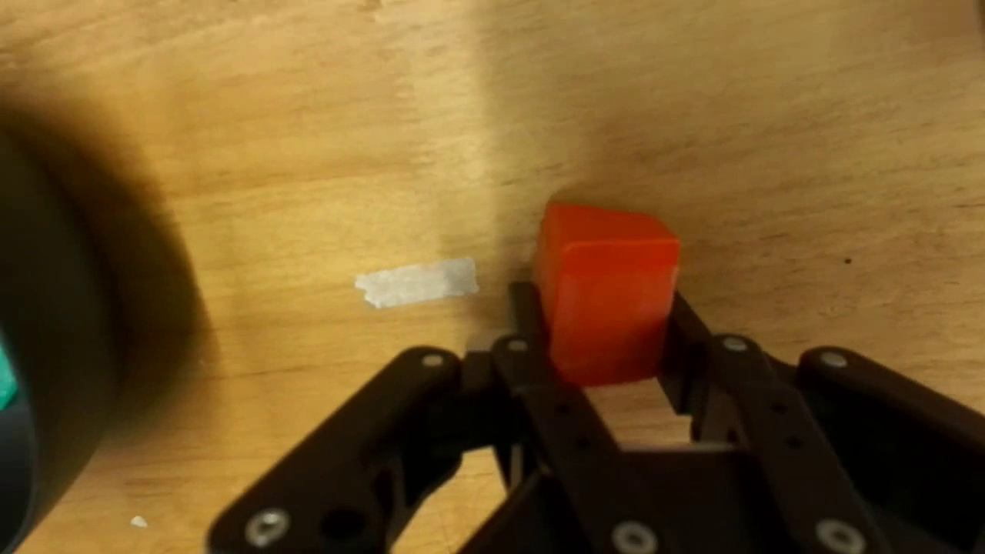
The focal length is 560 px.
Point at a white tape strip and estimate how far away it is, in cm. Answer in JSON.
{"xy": [420, 282], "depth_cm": 18.7}
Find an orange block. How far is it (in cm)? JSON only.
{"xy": [612, 308], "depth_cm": 14.0}
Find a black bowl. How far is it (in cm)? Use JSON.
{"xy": [58, 253], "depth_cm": 16.0}
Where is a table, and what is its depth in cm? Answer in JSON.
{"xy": [808, 138], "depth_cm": 15.2}
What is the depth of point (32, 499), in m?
0.159
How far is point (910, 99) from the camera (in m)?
0.145
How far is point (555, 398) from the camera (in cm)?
9.9
